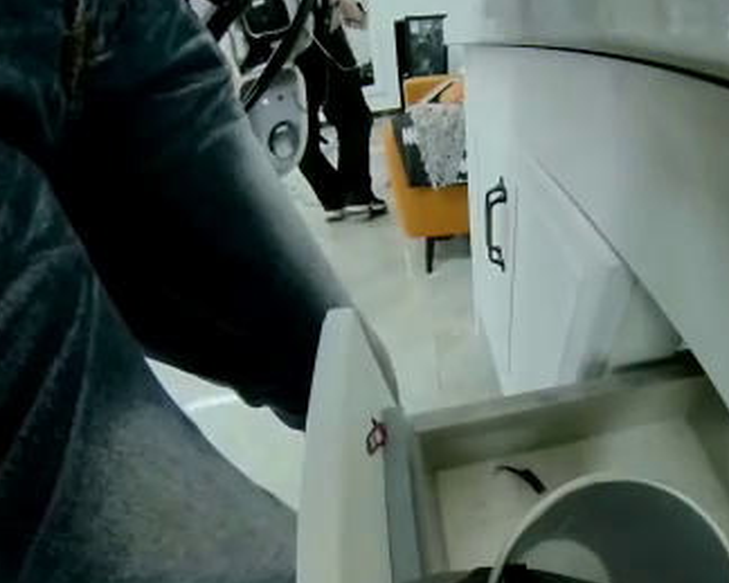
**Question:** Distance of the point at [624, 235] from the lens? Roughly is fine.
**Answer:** Roughly 0.14 meters.

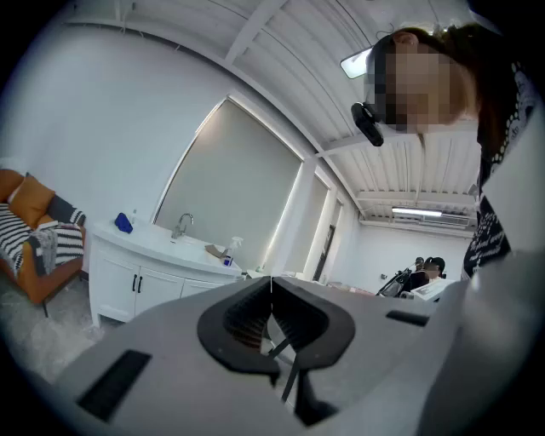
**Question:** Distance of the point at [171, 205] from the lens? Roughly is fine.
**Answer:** Roughly 1.13 meters.

